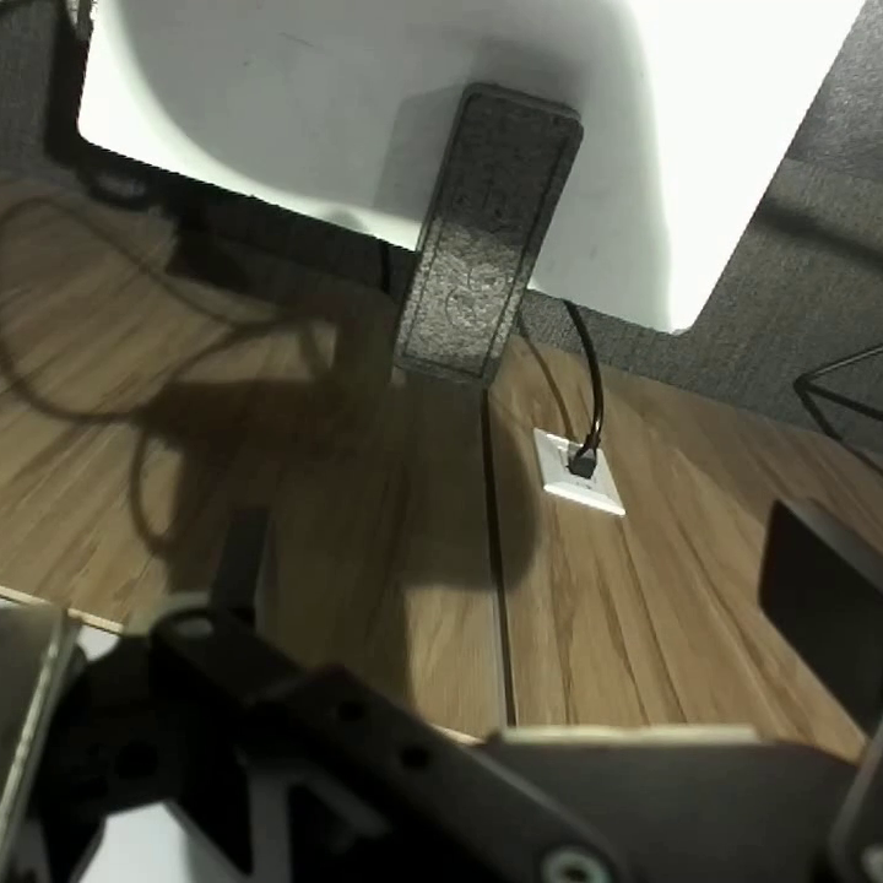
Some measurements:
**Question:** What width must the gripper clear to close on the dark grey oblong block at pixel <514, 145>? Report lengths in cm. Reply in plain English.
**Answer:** The dark grey oblong block at pixel <514, 145> measures 5.1 centimeters across.

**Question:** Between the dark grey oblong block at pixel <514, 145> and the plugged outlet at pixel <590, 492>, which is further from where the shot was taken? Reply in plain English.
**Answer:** Looking at the plugged outlet at pixel <590, 492> and the dark grey oblong block at pixel <514, 145>, the one further back is the plugged outlet.

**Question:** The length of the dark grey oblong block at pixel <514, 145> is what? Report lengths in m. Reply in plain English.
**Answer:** In real life, the dark grey oblong block at pixel <514, 145> is about 0.129 meters long.

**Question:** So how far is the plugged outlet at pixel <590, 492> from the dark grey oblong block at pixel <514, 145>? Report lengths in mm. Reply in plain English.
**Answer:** A string stretched from the plugged outlet at pixel <590, 492> to the dark grey oblong block at pixel <514, 145> would measure 580 millimeters.

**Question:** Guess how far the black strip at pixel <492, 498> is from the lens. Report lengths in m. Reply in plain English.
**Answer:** The depth of the black strip at pixel <492, 498> is 0.829 meters.

